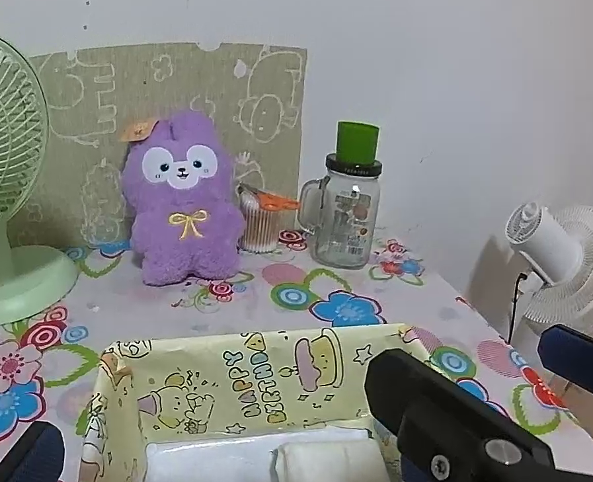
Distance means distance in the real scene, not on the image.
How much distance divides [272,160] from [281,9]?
8.99 inches

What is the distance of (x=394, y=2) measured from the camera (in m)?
0.55

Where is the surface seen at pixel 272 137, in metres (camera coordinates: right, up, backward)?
(-0.031, 0.152, -0.584)

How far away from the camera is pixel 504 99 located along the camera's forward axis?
694mm

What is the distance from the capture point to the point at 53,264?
1.446 ft

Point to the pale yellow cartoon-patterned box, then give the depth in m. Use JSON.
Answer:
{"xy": [260, 377], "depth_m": 0.239}

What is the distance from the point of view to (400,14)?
22.30 inches

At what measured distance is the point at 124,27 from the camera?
1.467 ft

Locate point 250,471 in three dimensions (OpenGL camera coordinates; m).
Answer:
(-0.026, -0.151, -0.235)

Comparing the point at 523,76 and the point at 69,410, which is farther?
the point at 523,76

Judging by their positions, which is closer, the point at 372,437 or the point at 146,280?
the point at 372,437

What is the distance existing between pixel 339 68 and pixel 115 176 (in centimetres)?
36.1

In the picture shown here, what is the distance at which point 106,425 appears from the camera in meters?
0.17

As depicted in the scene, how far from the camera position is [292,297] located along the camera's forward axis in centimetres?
45.9

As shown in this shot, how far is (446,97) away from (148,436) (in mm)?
675

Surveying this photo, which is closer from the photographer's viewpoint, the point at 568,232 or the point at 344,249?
the point at 344,249

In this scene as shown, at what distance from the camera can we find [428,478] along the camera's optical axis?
0.07 m

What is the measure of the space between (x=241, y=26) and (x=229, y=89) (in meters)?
0.10

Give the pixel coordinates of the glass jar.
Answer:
[342,221]
